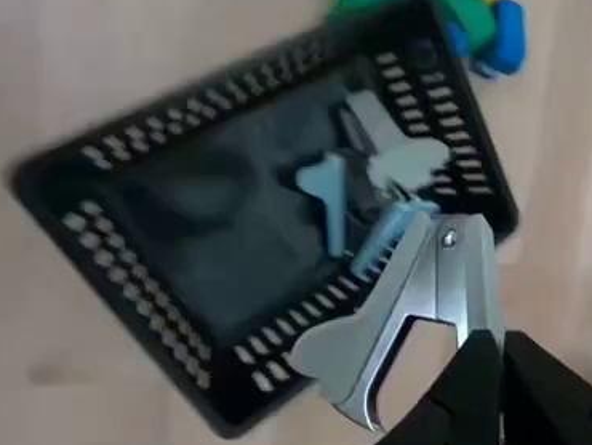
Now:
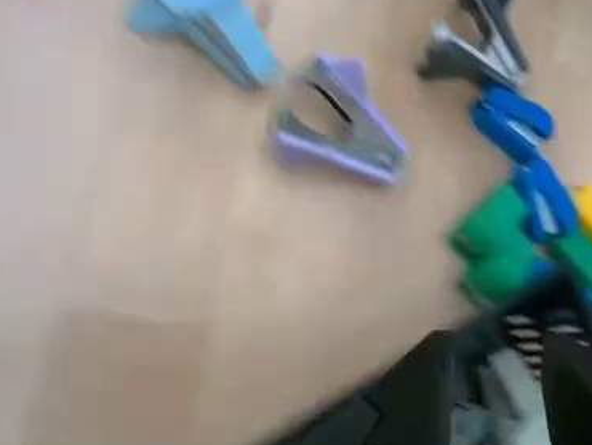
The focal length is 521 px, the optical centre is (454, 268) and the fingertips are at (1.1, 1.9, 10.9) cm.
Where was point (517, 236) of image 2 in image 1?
out of view
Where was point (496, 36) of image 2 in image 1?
out of view
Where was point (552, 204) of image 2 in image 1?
out of view
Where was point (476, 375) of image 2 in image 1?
[339, 119]
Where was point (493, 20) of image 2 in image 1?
out of view
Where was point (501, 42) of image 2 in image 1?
out of view
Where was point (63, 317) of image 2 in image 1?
out of view
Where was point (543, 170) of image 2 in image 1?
out of view
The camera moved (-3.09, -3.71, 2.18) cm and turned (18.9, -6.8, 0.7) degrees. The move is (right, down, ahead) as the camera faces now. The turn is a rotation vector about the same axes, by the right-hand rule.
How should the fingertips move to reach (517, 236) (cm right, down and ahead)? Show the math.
Same point in image 1: out of view, so can't triangulate
Estimated depth ≈ 23.4 cm
Right of the camera = (x − centre x) × depth / focal length = (517 − 454) × 23.4 / 521 = 2.8 cm
Down from the camera = (y − centre y) × depth / focal length = (236 − 268) × 23.4 / 521 = -1.4 cm
Offset = (right, down, depth) − fingertips = (2.8, -1.4, 23.4) − (1.1, 1.9, 10.9) = (1.7, -3.3, 12.5) cm
Between the fingers? no
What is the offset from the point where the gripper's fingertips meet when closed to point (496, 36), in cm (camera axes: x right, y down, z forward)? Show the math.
Same point in image 1: out of view, so can't triangulate
Estimated depth ≈ 24.1 cm
Right of the camera = (x − centre x) × depth / focal length = (496 − 454) × 24.1 / 521 = 1.9 cm
Down from the camera = (y − centre y) × depth / focal length = (36 − 268) × 24.1 / 521 = -10.7 cm
Offset = (right, down, depth) − fingertips = (1.9, -10.7, 24.1) − (1.1, 1.9, 10.9) = (0.8, -12.6, 13.2) cm
Between the fingers? no
